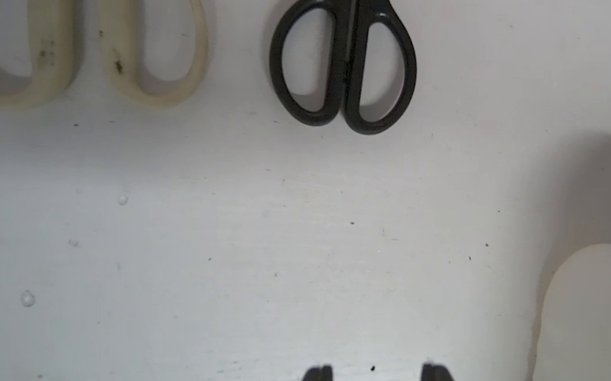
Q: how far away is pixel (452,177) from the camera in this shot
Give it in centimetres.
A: 19.5 cm.
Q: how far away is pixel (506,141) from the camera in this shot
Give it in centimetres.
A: 19.9 cm.
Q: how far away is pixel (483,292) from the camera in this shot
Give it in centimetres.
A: 20.3 cm.
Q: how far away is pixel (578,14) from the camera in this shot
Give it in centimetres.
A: 20.2 cm.
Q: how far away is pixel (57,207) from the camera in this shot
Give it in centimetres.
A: 17.0 cm.
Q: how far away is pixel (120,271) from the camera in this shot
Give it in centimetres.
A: 17.5 cm.
